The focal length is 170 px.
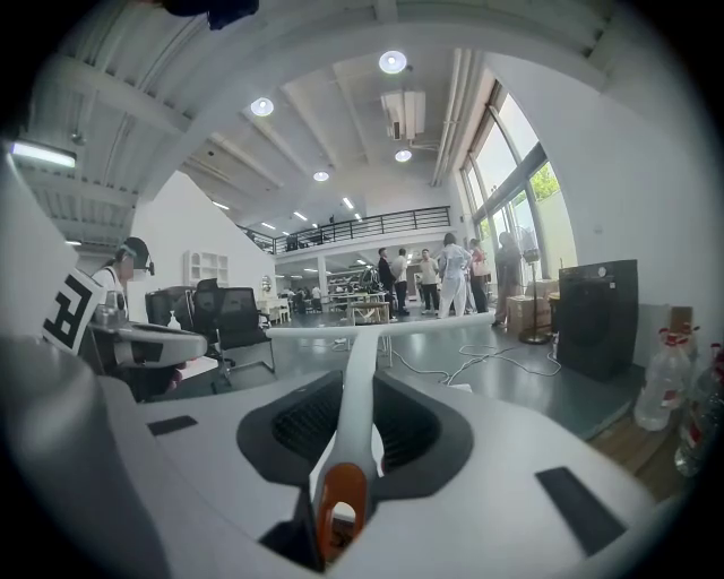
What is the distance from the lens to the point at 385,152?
16.046 ft

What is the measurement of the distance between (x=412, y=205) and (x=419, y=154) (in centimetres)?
174.4

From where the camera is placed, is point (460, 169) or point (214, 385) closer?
point (214, 385)

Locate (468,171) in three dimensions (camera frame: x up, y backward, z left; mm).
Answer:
(3271, -3785, -2956)

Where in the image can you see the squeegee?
(359, 373)

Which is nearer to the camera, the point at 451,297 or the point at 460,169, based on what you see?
the point at 451,297

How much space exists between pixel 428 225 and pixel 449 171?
6.060 feet

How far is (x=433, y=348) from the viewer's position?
1.943m

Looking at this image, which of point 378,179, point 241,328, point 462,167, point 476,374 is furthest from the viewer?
point 378,179

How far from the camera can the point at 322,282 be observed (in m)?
6.358

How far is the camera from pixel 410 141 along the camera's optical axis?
3.932 meters

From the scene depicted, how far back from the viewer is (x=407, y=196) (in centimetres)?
543.7

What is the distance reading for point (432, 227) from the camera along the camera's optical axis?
16.913 ft

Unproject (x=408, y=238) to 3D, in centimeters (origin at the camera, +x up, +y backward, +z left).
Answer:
(167.6, -542.5, -153.0)

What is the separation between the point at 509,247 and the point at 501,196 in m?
1.305

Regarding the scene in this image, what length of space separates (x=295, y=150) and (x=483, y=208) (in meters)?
5.964

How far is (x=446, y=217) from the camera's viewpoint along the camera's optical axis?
16.825ft

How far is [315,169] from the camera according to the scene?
570.5 centimetres
